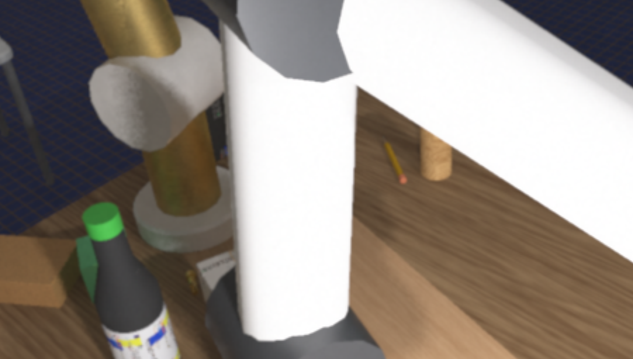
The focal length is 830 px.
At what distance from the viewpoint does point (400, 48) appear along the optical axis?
0.415m

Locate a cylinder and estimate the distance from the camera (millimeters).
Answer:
(435, 156), 1053 millimeters

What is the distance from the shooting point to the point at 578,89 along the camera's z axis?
418 mm

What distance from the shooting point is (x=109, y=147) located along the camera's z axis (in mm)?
2749

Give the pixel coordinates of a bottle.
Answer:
(134,316)

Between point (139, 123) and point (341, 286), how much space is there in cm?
43.3

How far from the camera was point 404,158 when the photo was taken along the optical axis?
1120 millimetres

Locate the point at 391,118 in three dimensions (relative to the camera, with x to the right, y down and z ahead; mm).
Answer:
(109, -87, 1200)

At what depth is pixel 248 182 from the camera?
0.492 metres

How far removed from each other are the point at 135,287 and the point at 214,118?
1.378 ft

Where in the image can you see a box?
(13, 271)

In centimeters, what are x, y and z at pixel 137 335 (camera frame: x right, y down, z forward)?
(-16.3, 14.2, 75.0)

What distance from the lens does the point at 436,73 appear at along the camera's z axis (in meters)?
0.417

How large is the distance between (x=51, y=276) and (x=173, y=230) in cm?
14.8

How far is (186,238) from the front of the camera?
98.6cm

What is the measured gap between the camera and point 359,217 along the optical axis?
102.9 centimetres
